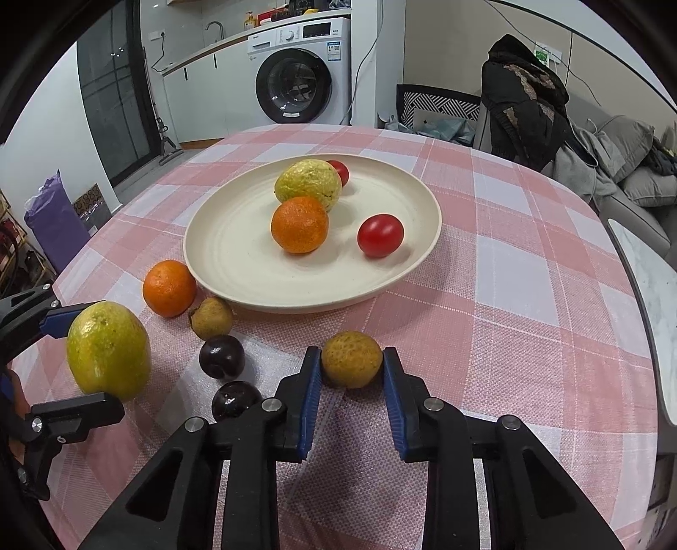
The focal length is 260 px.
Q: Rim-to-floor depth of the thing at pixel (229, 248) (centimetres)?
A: 2
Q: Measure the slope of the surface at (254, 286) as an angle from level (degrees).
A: 8
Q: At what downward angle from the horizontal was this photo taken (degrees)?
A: 47
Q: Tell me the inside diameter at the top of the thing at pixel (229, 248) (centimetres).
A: 19
